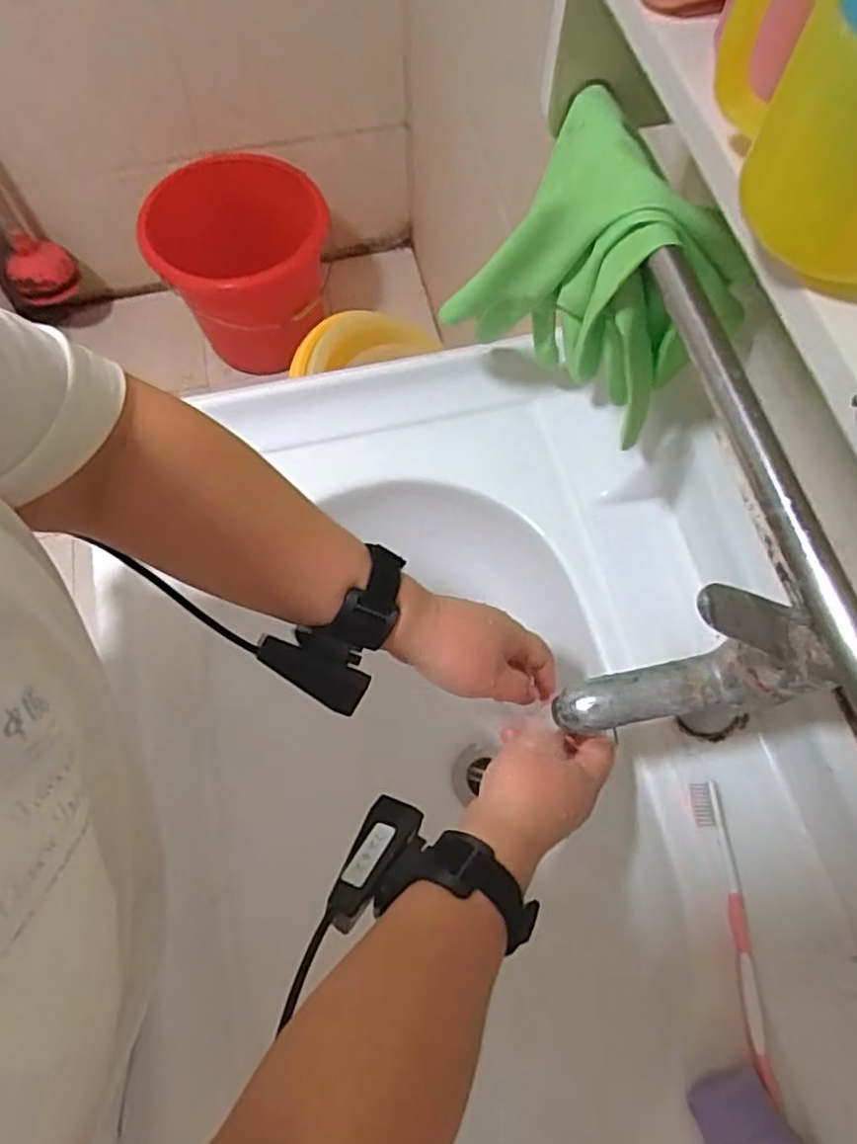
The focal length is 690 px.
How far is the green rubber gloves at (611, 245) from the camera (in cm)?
44.0
